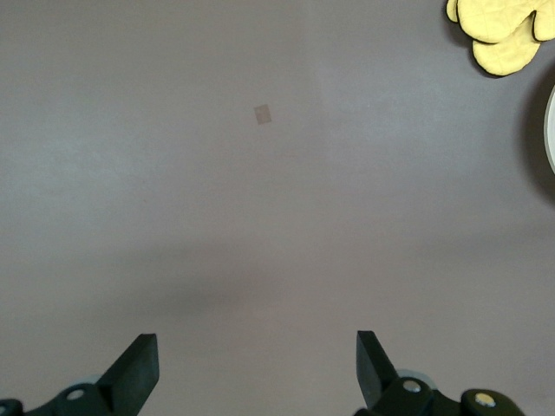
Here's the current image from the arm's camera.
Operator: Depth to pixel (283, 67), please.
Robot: 544 millimeters
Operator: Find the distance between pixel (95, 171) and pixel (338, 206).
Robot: 422 millimeters
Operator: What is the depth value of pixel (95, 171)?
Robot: 576 millimeters
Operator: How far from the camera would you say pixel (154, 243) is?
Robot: 590 millimeters
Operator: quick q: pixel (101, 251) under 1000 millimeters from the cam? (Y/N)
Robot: Y
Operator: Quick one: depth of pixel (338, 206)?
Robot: 572 millimeters
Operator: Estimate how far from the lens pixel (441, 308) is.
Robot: 591 millimeters
